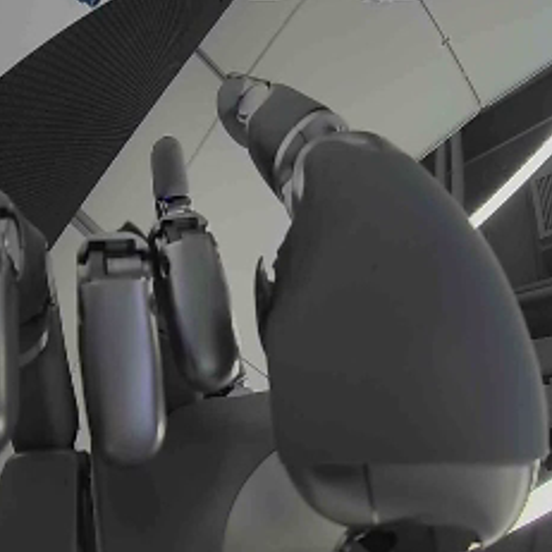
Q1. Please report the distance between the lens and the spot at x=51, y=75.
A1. roughly 25.2 cm

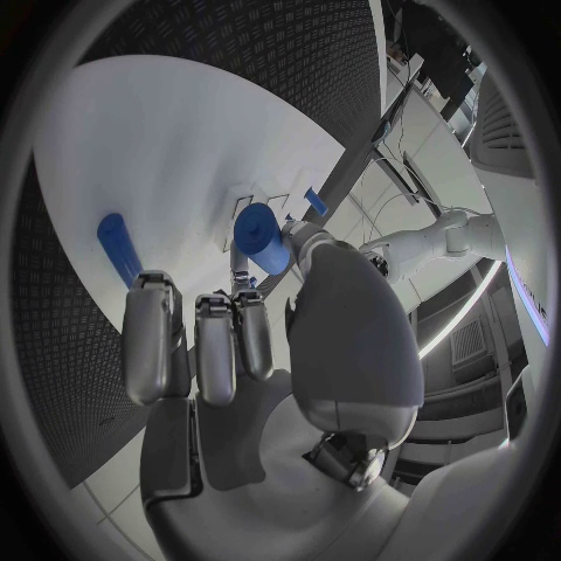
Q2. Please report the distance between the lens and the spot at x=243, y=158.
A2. roughly 10.3 cm

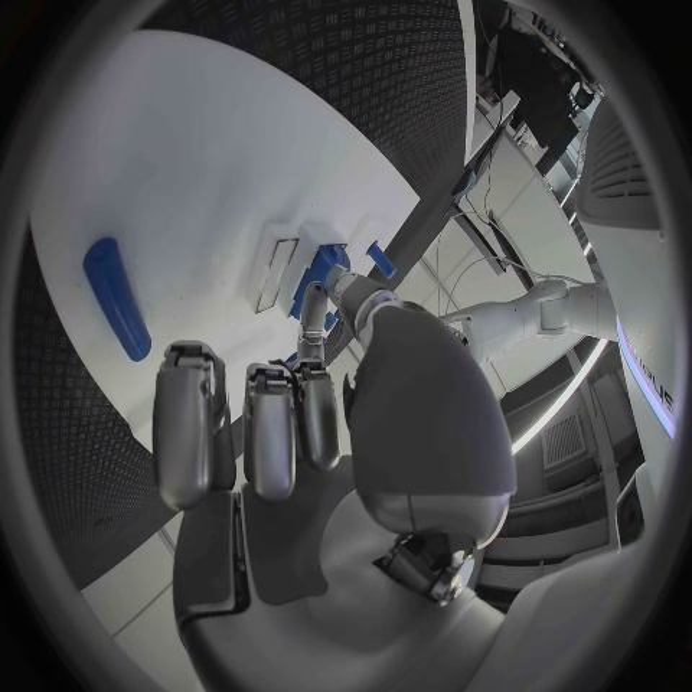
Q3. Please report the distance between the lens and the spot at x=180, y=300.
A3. roughly 8.3 cm

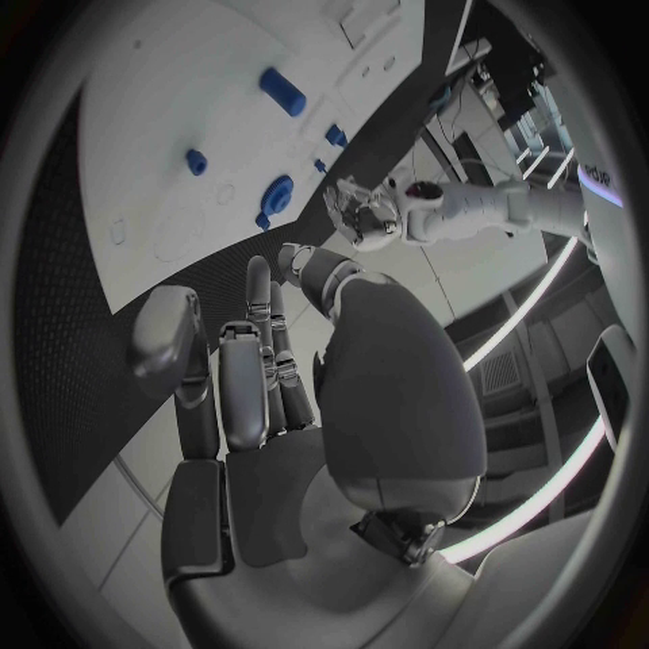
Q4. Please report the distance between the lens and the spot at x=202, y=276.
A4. roughly 27.3 cm

